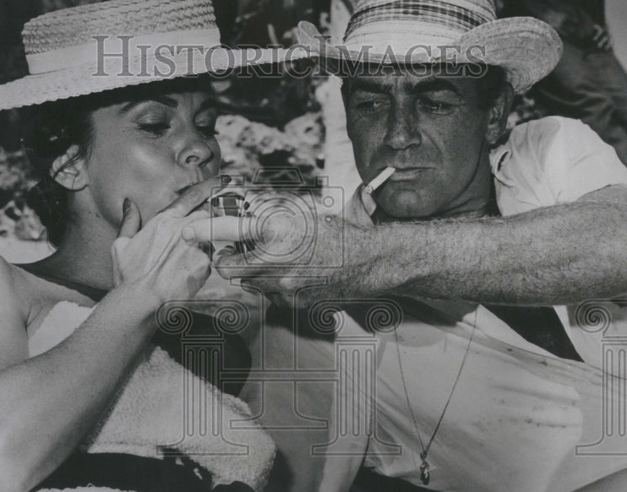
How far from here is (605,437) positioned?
8.33ft

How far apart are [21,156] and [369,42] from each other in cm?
95

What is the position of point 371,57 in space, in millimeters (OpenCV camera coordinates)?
(148, -482, 2479)

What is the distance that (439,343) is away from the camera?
253cm

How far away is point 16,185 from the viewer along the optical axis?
2493mm

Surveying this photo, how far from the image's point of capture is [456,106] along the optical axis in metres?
2.48

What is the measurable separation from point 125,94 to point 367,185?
2.15 feet

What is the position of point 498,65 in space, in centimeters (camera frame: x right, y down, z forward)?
(48, -47, 253)

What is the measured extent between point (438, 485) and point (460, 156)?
0.85m

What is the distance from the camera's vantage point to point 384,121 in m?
2.48

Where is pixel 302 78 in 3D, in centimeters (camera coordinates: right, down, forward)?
(-3, -45, 259)

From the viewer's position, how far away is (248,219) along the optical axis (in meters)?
2.32

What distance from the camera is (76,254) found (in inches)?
93.8

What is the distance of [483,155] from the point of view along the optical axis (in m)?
2.55

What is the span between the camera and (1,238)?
244 centimetres

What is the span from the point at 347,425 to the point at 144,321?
0.60 metres

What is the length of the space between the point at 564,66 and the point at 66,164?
1.36m

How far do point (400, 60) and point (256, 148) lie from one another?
445mm
